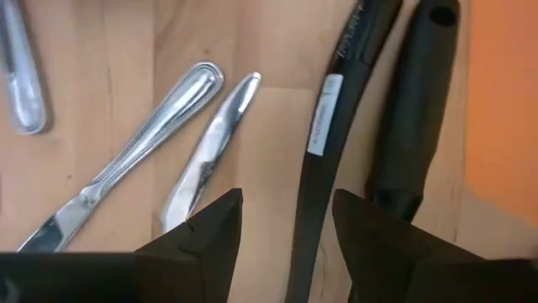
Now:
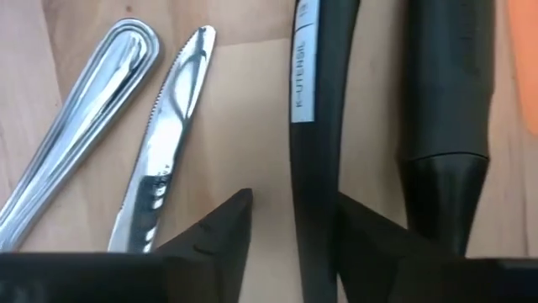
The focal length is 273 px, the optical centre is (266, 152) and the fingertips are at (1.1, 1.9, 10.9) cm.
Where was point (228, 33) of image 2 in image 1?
[270, 79]
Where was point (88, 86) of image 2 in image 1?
[172, 100]
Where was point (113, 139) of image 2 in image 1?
[179, 137]
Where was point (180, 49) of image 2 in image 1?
[234, 86]
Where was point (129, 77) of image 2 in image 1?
[199, 99]
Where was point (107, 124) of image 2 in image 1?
[177, 127]
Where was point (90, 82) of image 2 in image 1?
[174, 98]
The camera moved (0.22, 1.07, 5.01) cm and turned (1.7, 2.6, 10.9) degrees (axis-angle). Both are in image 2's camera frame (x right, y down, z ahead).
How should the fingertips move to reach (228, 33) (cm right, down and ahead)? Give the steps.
Match in image 1: (270, 79)
Lens distortion: small
Corrected for the turn = (270, 79) rotated by (-1.7, -2.6, -10.9) degrees = (245, 89)
Disparity in y = 89 − 33 = 56 px
Pixels from centre = 89 − 152 = -63 px
Depth = (focal length × move down − pixels from centre × move ahead) / disparity = (273 × 1.07 − (-63) × 5.01) / 56 = (292.11 − (-315.63)) / 56 = 607.74 / 56 = 10.9 cm
Right of the camera = (x − centre x) × depth / focal length = (228 − 266) × 10.9 / 273 = -1.5 cm
Down from the camera = (y − centre y) × depth / focal length = (33 − 152) × 10.9 / 273 = -4.8 cm
Offset = (right, down, depth) − fingertips = (-1.5, -4.8, 10.9) − (1.1, 1.9, 10.9) = (-2.6, -6.7, 0.0) cm
Would the fingertips close on that exact spot? no
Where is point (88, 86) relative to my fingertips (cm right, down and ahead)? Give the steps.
Match in image 1: (172, 100)
Lens distortion: small
Corrected for the turn = (172, 100) rotated by (-1.7, -2.6, -10.9) degrees = (151, 128)
Disparity in x = 151 − 88 = 63 px
Pixels from centre = 151 − 266 = -115 px
Depth = (focal length × move right − pixels from centre × move ahead) / disparity = (273 × 0.22 − (-115) × 5.01) / 63 = (60.06 − (-576.15)) / 63 = 636.21 / 63 = 10.1 cm
Right of the camera = (x − centre x) × depth / focal length = (88 − 266) × 10.1 / 273 = -6.6 cm
Down from the camera = (y − centre y) × depth / focal length = (86 − 152) × 10.1 / 273 = -2.4 cm
Offset = (right, down, depth) − fingertips = (-6.6, -2.4, 10.1) − (1.1, 1.9, 10.9) = (-7.7, -4.3, -0.8) cm
Would the fingertips close on that exact spot? no
